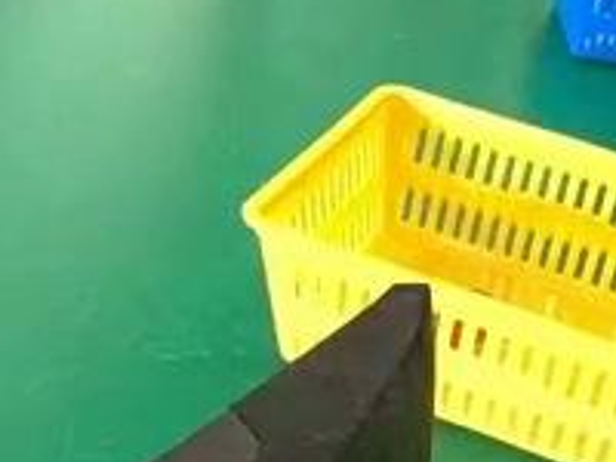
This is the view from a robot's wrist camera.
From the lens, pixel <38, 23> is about 549 millimeters away.
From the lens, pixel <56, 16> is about 559 millimeters away.
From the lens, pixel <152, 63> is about 521 millimeters away.
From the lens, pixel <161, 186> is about 429 millimeters away.
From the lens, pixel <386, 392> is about 81 millimeters away.
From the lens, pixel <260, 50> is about 548 millimeters away.
